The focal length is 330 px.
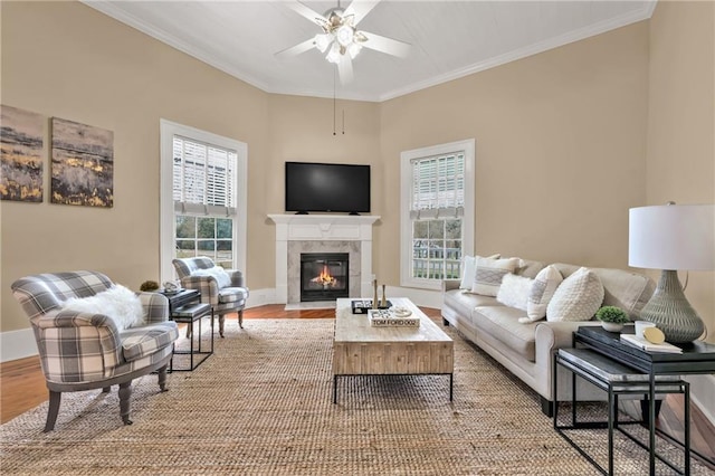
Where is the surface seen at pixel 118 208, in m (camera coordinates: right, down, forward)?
(-2.70, -0.34, 3.79)

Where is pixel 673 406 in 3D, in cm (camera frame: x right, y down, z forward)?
(217, 115, 230)

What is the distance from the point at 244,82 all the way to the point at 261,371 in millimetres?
4371

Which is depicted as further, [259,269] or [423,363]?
[259,269]

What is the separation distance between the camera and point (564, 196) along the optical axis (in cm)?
418

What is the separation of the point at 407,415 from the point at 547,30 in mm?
4578

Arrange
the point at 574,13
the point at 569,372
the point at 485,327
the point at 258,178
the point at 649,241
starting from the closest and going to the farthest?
the point at 649,241 < the point at 569,372 < the point at 485,327 < the point at 574,13 < the point at 258,178

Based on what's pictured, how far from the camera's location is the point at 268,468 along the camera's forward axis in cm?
167

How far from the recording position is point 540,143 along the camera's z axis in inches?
172

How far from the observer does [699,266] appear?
165cm

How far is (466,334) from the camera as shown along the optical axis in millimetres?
3461

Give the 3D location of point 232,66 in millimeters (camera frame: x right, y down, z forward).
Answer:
(-1842, -2536, 4949)

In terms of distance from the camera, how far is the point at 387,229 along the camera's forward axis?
5.81 metres

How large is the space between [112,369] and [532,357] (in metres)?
2.68

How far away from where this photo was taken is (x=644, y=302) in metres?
2.29

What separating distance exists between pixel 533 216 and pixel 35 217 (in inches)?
217

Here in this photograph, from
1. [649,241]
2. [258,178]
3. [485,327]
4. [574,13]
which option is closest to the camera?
[649,241]

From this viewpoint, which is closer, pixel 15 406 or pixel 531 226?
pixel 15 406

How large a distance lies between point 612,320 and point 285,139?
507cm

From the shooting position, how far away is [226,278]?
4172mm

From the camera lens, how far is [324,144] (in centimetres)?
577

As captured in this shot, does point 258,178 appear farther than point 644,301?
Yes

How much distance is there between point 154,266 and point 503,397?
13.2ft
